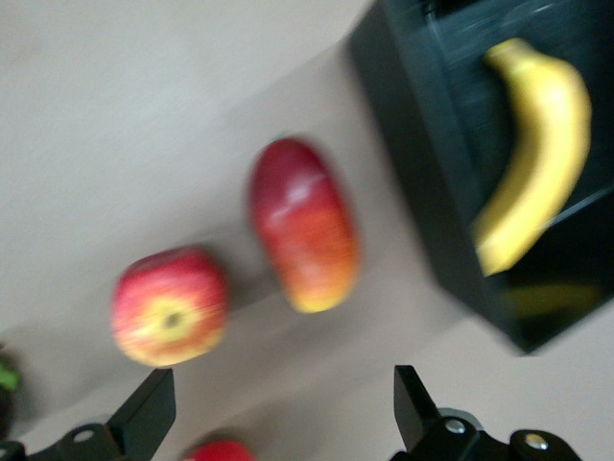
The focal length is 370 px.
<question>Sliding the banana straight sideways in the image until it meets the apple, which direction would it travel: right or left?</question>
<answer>Left</answer>
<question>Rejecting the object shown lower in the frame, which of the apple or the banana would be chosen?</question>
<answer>The banana</answer>
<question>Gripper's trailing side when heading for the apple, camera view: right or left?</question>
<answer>Right</answer>
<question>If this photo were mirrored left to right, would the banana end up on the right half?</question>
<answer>No</answer>
